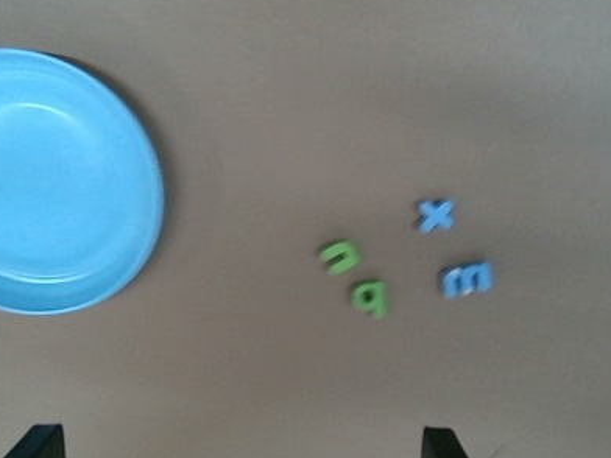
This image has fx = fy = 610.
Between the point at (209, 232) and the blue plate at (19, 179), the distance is 14.7 cm.
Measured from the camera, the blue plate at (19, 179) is 44.2 cm away.
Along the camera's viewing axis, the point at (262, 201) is 46.6 cm out.
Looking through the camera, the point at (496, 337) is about 51.9 cm away.
